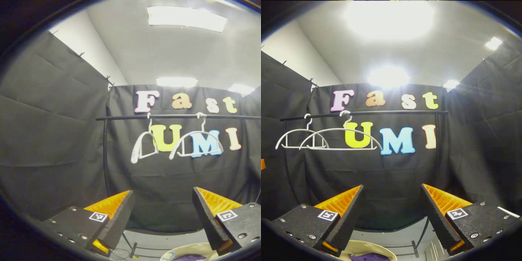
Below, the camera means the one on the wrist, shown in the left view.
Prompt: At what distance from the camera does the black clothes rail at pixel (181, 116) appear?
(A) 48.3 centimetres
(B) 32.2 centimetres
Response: A

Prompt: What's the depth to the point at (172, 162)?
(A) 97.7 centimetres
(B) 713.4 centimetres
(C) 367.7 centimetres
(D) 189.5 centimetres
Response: A

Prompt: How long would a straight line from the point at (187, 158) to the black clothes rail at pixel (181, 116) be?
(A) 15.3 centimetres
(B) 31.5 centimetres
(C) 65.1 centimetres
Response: C

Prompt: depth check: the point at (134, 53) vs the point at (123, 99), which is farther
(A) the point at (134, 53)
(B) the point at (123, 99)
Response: A

